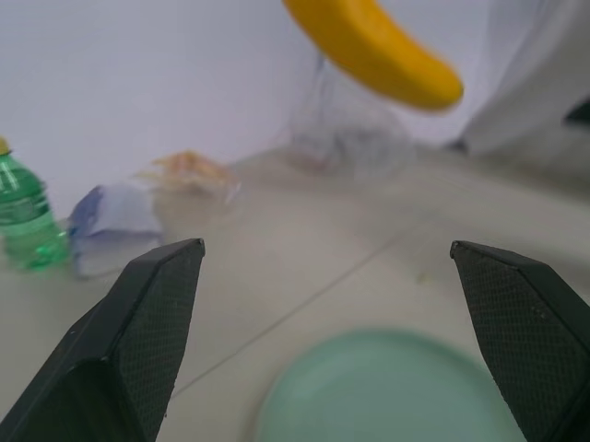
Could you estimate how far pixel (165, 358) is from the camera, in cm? 7.5
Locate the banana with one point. (378, 48)
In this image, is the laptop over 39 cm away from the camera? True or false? laptop not visible
